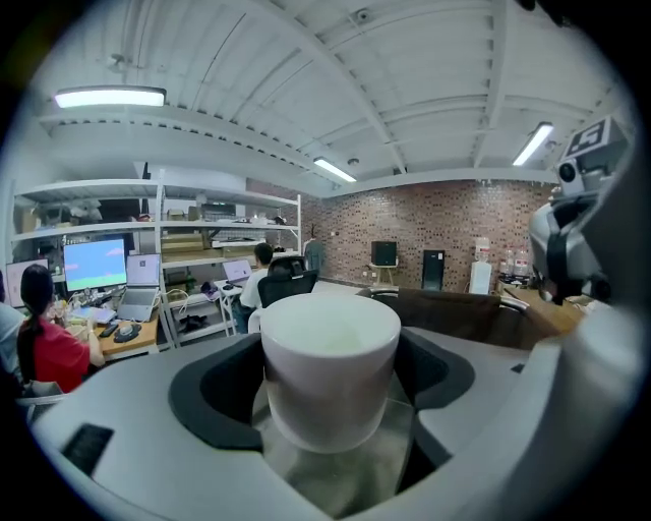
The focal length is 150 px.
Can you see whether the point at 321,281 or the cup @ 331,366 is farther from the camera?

The point at 321,281 is further.

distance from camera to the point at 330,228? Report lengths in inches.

Approximately 165.8 inches.

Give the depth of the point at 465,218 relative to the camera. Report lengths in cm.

Estimated at 227.8 centimeters.

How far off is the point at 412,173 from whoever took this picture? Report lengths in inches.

About 107.4 inches from the camera.

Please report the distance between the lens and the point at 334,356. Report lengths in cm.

About 7.2 centimeters from the camera.

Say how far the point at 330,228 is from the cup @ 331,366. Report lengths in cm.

423.8 centimeters

